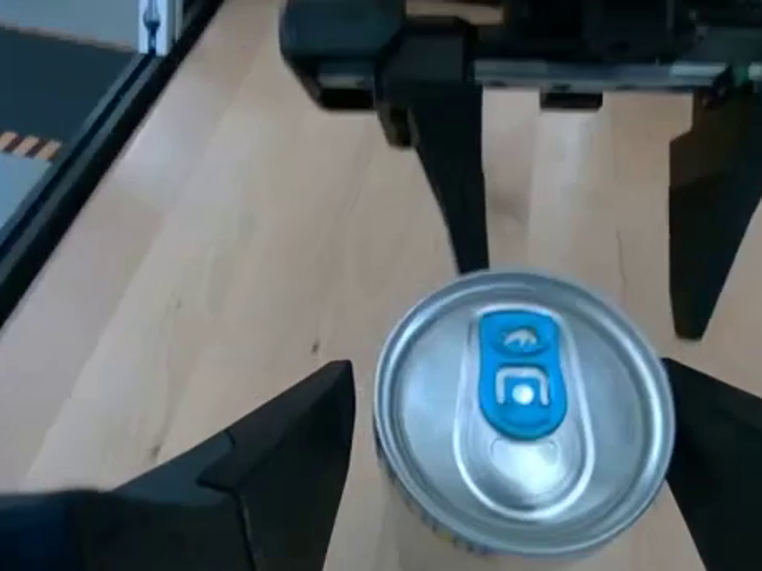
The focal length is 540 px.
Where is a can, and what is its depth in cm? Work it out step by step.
Location: (527, 417)
Opposite edges: (380, 455), (669, 395)
Apparent size = √((669 - 380)² + (455 - 395)²) = 295 px
True size ≈ 4.8 cm
Distance = focal length · true size / apparent size = 540 · 4.8 / 295 = 8.8 cm
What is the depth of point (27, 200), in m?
0.271
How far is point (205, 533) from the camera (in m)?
0.053
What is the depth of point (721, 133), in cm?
16.3
